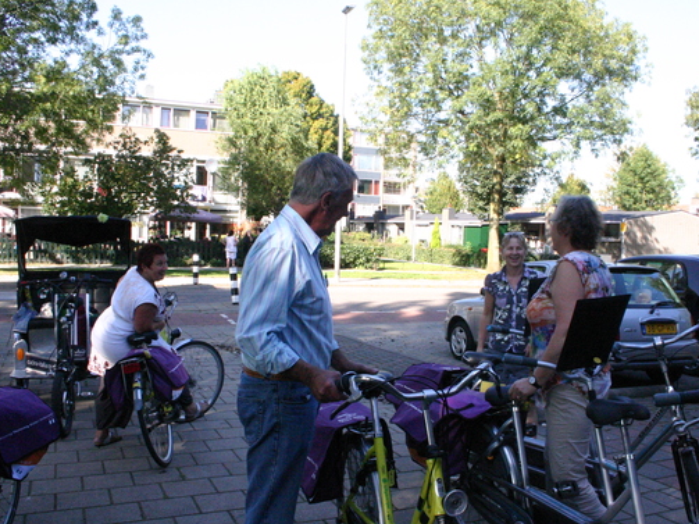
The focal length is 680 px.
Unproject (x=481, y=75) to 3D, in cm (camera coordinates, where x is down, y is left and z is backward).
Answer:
(-778, -552, -2801)

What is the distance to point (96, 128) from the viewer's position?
26.3 meters

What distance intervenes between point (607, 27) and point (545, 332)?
99.3 ft

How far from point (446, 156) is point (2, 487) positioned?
28433 mm

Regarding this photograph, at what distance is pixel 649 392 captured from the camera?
7550 millimetres

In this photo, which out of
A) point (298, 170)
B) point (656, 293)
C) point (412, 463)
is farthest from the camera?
point (656, 293)

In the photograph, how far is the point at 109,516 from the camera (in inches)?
160

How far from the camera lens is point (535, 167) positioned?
32.0 m

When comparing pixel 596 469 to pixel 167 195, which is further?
pixel 167 195

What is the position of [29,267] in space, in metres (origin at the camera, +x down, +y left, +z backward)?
(0.06, 3.37, -7.32)

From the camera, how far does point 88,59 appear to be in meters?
25.5

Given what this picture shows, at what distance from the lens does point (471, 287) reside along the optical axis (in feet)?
80.3

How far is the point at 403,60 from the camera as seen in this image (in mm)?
30563

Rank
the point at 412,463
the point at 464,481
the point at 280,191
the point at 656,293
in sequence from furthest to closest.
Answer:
the point at 280,191 > the point at 656,293 > the point at 412,463 > the point at 464,481

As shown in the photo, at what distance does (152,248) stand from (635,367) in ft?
17.4

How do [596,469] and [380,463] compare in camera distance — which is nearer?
[380,463]

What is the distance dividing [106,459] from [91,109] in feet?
75.2

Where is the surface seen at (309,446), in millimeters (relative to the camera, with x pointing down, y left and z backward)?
(761, 165, -2789)

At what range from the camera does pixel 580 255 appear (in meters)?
3.14

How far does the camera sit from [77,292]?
6.12 metres

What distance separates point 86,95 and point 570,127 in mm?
19704

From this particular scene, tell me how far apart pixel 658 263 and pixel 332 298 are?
33.0 ft

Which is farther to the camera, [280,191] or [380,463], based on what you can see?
[280,191]
